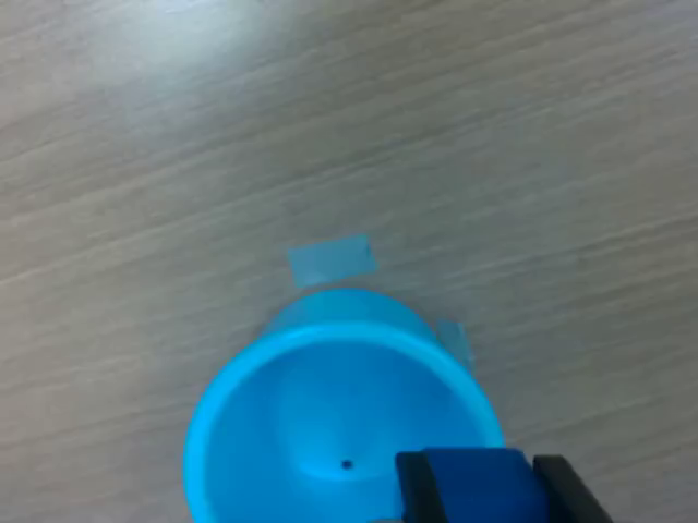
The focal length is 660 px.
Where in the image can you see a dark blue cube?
(479, 482)

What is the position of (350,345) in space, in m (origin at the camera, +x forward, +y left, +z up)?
(0.270, -0.001, -0.033)

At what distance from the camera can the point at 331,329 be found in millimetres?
199

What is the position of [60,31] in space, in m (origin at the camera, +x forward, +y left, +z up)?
(0.253, 0.108, 0.087)

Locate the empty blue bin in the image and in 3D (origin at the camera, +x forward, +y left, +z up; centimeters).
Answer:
[316,421], at (27.8, 1.3, -6.6)

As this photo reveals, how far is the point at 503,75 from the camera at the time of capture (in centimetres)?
25.3

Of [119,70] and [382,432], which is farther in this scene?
[382,432]

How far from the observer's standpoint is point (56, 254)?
0.889 ft

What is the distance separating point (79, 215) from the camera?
0.267 meters

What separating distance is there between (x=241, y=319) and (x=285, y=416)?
0.044m

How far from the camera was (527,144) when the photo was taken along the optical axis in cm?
25.8

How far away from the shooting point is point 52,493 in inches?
11.56

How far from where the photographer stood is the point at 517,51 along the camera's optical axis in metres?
0.251

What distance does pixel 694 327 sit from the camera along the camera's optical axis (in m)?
0.273

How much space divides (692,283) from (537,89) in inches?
3.93

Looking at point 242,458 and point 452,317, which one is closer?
point 242,458

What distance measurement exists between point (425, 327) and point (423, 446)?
5.4cm

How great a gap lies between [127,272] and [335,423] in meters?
0.105
